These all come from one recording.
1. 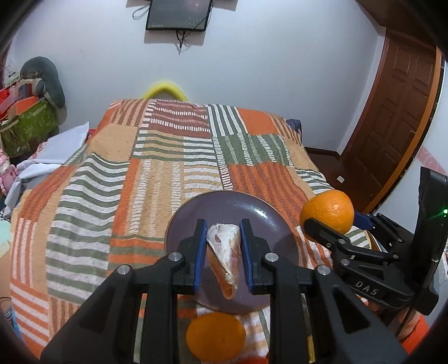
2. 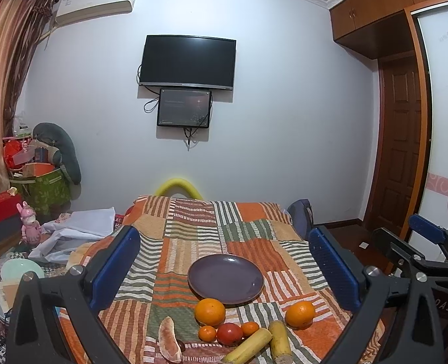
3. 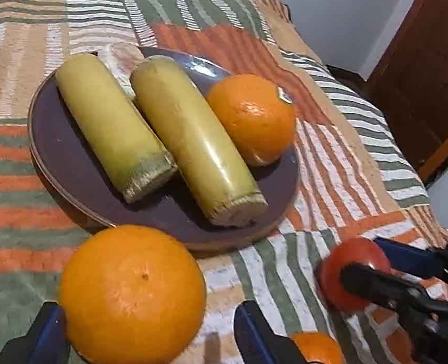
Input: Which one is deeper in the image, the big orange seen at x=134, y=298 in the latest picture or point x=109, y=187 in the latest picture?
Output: point x=109, y=187 in the latest picture
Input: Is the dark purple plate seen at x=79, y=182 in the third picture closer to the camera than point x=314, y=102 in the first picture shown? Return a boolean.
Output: true
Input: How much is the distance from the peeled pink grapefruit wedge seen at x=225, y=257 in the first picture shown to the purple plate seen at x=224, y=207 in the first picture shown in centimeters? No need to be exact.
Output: 18
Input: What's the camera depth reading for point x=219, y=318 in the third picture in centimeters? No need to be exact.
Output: 15
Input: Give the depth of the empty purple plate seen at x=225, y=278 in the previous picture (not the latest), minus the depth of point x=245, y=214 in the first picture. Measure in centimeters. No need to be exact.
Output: 22
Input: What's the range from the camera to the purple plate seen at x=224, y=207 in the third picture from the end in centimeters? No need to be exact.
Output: 28
